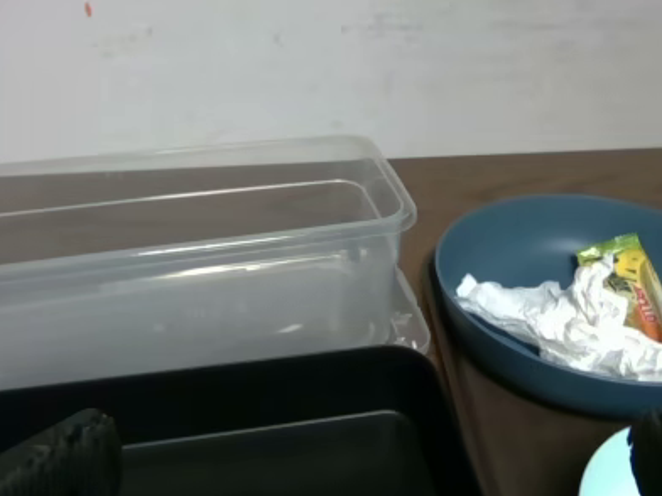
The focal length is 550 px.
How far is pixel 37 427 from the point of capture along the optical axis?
0.288 m

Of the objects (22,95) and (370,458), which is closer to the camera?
(370,458)

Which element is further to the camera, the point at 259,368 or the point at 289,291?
the point at 289,291

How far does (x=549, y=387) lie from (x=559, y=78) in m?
0.411

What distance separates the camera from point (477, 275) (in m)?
0.384

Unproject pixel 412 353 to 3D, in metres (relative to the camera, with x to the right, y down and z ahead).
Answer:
(0.044, 0.056, 0.288)

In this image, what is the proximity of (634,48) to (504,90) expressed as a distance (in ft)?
0.471

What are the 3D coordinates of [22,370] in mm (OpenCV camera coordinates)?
(-168, 67, 313)

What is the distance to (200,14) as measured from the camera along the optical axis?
0.539 metres

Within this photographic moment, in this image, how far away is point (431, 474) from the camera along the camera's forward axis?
26.8 centimetres

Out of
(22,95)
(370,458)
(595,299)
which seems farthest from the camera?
(22,95)

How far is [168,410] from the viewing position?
0.956 ft

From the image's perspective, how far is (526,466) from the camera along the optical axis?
0.885 feet

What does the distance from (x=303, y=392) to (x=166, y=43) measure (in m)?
0.407

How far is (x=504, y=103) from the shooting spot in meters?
0.586

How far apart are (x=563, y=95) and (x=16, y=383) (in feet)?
1.834

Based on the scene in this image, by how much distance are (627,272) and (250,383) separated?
0.264 metres

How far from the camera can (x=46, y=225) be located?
1.283ft

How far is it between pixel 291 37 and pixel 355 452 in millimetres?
418

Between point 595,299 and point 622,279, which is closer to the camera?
point 595,299

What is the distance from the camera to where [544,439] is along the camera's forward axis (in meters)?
0.283

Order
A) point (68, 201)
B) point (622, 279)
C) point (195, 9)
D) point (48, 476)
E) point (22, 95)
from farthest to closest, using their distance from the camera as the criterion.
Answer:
point (22, 95) > point (195, 9) > point (68, 201) > point (622, 279) > point (48, 476)

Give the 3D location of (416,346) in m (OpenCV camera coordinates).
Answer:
(0.054, 0.062, 0.344)
